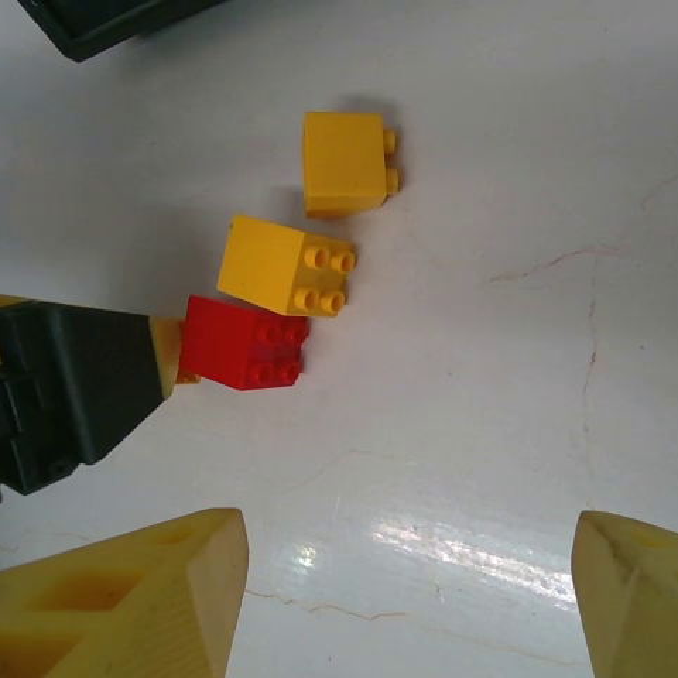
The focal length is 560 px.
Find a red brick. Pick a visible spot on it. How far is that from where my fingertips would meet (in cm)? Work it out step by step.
Where the fingertips would meet: at (410, 537), depth ≈ 9.4 cm
Red brick: at (246, 345), depth ≈ 21.4 cm
Ahead = object depth - fingertip depth = 21.4 - 9.4 = 12.0 cm
Right of the fingertips ≈ -6.1 cm
Down from the fingertips ≈ -3.1 cm
Straight-line distance = √(ahead² + right² + down²) = √(12.0² + (-6.1)² + (-3.1)²) = 13.8 cm
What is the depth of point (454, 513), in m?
0.203
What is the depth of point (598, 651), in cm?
8.4
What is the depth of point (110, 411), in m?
0.205
